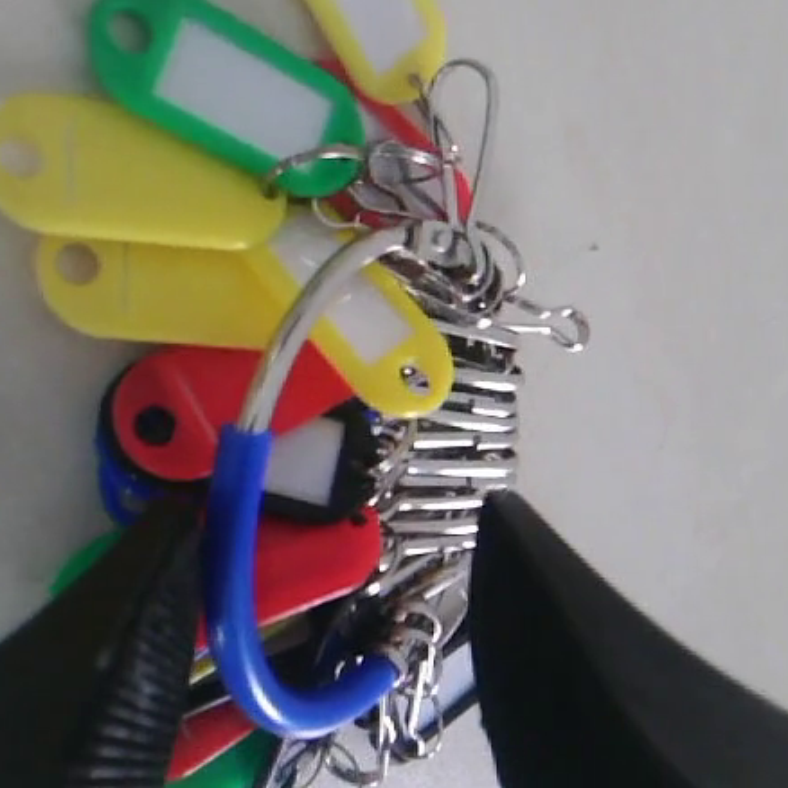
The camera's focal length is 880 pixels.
(1) Does the yellow tag near (69, 166) lie left or right of the jaws?
Solution: That's left.
(2) Estimate the vertical offset, in the gripper's own frame, from the end-effector axis to the yellow tag near (69, 166). Give it in cm. Roughly is fine.
Solution: About 5 centimeters up.
(3) Along the approach axis only, how far from the fingertips to the yellow tag near (69, 166)? Give it in cm. Roughly is fine.
Solution: 2 centimeters.
